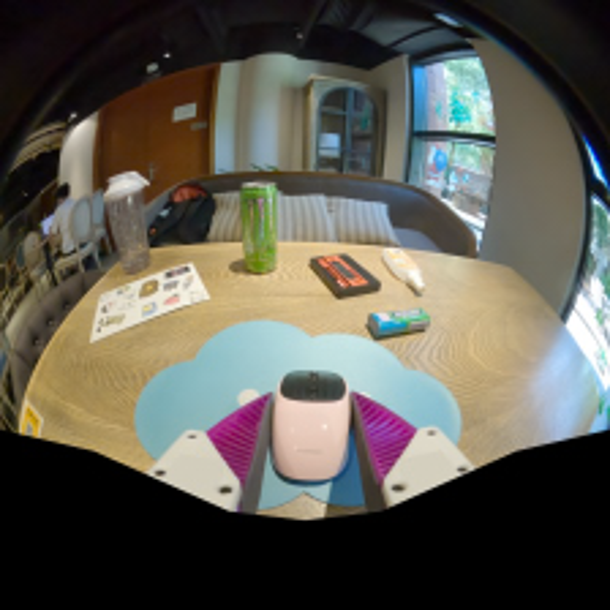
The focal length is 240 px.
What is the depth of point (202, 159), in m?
2.283
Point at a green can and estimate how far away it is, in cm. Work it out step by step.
Location: (260, 227)
Endpoints: (243, 228), (276, 228)
Size in the image = 276 − 243 = 33 px
Real size ≈ 5.4 cm
Depth = focal length × real size ÷ size in the image = 240 × 5.4 ÷ 33 = 39.3 cm
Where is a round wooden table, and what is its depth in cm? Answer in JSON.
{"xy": [491, 341], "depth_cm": 27.7}
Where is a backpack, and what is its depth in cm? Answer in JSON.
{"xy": [181, 213], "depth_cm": 111.1}
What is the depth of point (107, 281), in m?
0.383
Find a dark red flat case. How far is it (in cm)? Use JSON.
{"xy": [344, 273], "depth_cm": 39.1}
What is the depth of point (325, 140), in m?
1.999
